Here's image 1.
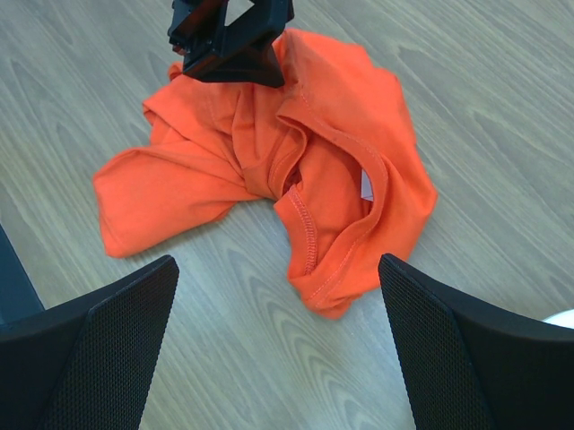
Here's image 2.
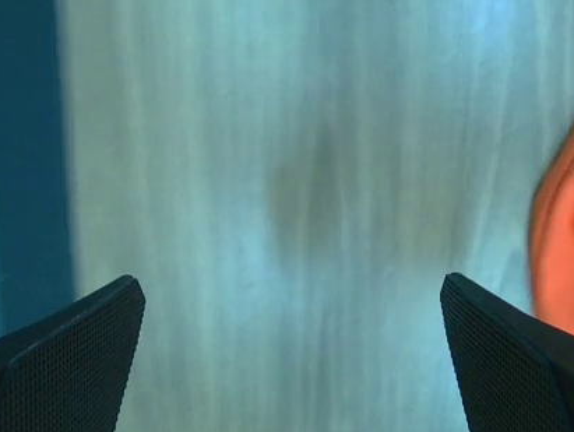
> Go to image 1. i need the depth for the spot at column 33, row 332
Around 7.3 cm
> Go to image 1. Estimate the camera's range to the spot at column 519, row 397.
Around 6.0 cm
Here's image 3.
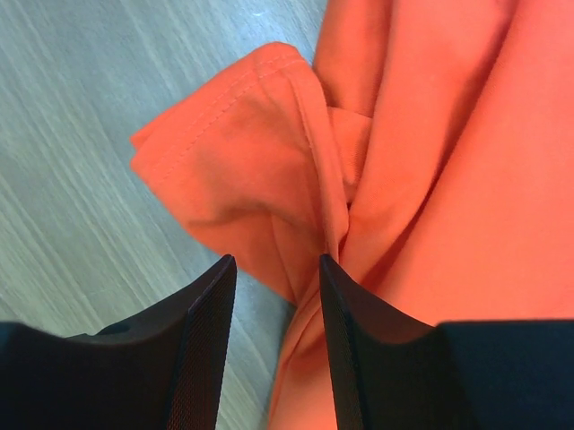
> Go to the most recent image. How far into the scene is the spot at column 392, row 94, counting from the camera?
Around 11.7 cm
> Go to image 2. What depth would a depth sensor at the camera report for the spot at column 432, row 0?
Around 19.6 cm
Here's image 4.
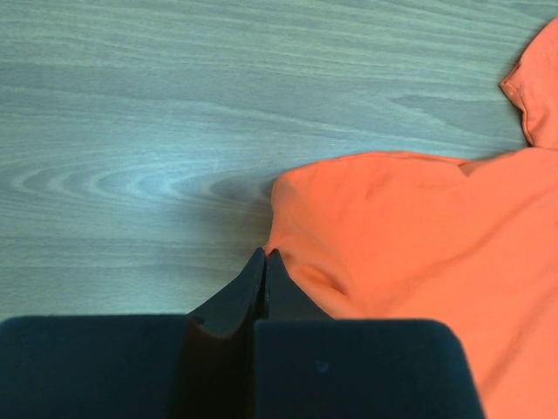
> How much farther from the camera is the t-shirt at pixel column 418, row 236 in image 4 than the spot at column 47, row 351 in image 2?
17.9 cm
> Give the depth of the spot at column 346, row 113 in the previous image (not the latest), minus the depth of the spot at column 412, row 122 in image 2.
-8.1 cm
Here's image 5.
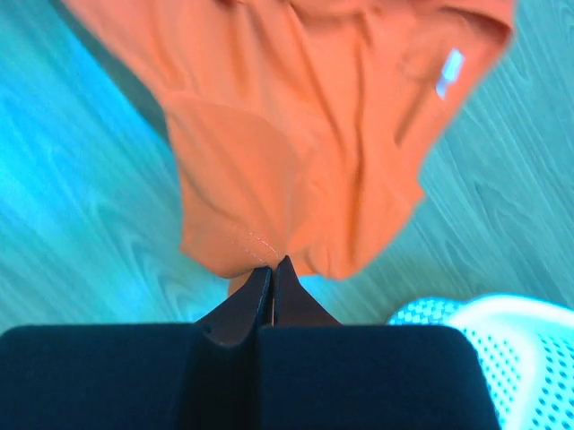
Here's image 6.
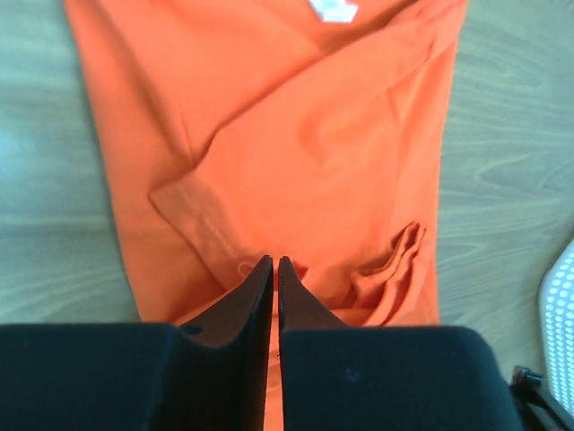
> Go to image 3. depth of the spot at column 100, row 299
Around 18.3 cm
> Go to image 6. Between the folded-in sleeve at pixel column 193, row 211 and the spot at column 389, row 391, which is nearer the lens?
The spot at column 389, row 391
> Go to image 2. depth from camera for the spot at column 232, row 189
Around 22.3 cm
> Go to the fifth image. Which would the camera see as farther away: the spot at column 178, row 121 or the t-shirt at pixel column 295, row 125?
The t-shirt at pixel column 295, row 125
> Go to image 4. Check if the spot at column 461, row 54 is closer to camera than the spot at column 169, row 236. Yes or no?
No
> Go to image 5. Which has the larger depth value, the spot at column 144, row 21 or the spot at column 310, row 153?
The spot at column 310, row 153
